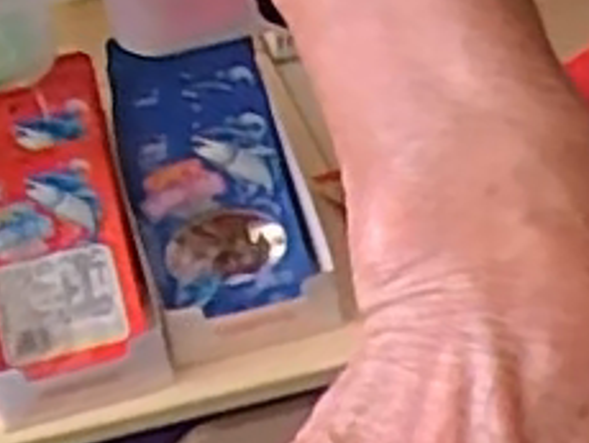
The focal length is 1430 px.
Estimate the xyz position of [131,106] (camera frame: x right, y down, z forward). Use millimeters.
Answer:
(-121, -85, 1055)

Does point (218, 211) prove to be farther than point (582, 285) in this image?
Yes

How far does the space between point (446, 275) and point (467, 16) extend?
0.194 ft

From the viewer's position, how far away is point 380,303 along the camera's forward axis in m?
0.280

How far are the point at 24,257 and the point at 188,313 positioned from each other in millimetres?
123

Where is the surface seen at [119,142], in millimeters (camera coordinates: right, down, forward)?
(-128, -58, 1041)

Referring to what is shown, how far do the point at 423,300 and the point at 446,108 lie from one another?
41mm

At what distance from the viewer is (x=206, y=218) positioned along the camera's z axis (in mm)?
1040

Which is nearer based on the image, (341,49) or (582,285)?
(582,285)

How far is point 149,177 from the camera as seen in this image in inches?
40.85

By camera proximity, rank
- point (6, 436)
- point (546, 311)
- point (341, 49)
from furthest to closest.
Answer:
1. point (6, 436)
2. point (341, 49)
3. point (546, 311)

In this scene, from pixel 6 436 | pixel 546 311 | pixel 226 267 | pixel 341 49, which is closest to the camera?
pixel 546 311

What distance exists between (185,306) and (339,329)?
10.8 cm

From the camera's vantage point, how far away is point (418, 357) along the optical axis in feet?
0.864

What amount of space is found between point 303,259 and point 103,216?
0.147 meters

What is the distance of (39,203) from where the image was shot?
1.005m

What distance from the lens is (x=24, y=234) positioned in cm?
99.9

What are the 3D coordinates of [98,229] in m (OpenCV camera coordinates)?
(-0.138, 0.005, 1.002)

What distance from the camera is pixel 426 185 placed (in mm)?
277

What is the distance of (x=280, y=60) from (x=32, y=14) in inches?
18.35

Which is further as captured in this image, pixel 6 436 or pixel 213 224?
pixel 213 224

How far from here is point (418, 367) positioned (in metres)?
0.262

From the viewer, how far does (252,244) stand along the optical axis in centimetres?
103.1
